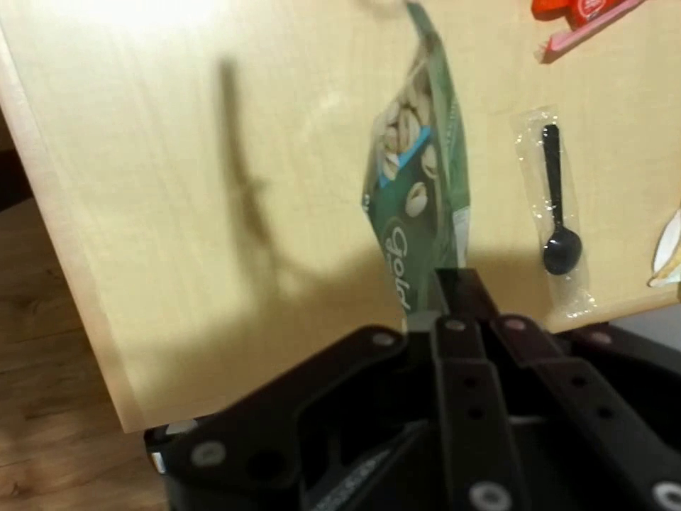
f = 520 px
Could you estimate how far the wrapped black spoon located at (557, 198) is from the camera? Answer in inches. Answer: 17.8
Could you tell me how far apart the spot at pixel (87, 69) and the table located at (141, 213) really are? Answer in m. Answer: 0.109
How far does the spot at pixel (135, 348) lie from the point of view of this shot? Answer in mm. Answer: 452
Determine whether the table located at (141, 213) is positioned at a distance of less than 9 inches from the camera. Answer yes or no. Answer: No.
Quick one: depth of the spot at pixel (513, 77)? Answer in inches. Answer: 16.5
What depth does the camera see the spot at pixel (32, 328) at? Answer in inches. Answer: 48.5
